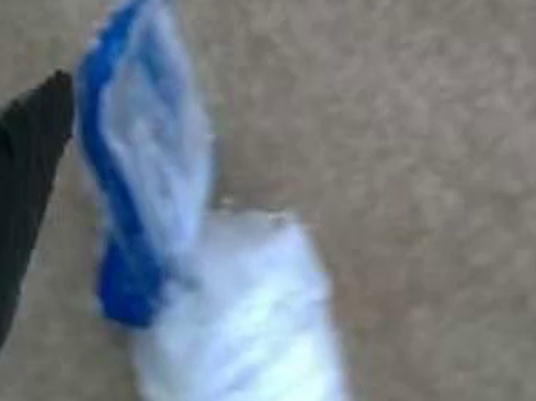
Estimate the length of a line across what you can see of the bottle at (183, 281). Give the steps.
Actual span ≈ 6.6 cm
Opposite edges: (101, 308), (313, 241)
Span in the image = sqrt((313 - 101)^2 + (308 - 241)^2) = 222 px
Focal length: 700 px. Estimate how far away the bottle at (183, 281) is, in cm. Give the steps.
Distance from the camera = focal length * actual span / span in the image = 700 * 6.6 / 222 = 20.8 cm
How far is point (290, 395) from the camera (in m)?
0.197
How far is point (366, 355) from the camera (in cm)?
24.8
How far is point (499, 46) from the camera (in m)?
0.318
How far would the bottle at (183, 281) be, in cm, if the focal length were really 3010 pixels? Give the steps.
Distance from the camera = focal length * actual span / span in the image = 3010 * 6.6 / 222 = 89.5 cm
